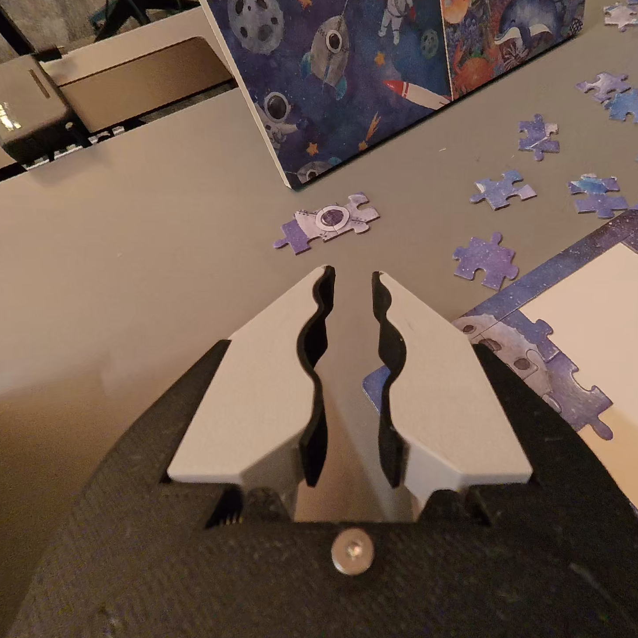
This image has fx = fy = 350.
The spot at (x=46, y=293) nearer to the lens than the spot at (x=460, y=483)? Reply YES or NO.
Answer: NO
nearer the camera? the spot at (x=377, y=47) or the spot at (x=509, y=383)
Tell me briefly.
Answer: Closer: the spot at (x=509, y=383)
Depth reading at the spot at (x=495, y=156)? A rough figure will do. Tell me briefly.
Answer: About 0.24m from the camera.
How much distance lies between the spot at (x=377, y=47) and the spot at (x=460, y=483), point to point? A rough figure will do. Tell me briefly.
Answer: ~0.27m
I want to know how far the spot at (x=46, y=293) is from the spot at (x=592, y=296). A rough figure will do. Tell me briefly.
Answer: About 0.33m, straight-line.
